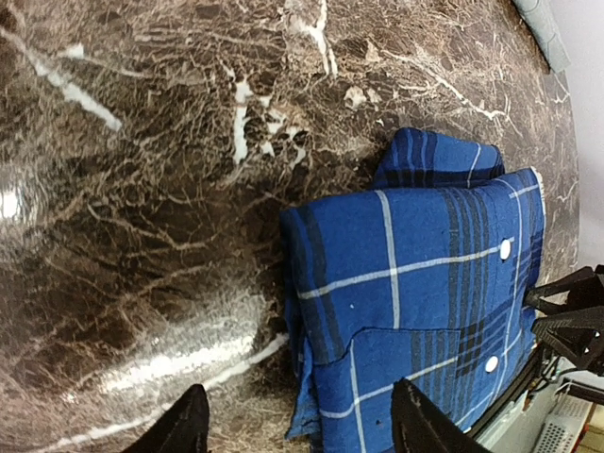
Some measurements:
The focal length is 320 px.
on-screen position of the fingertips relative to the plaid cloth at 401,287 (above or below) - below
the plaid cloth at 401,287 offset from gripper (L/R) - 0.050 m right
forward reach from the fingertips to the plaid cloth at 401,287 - 0.064 m
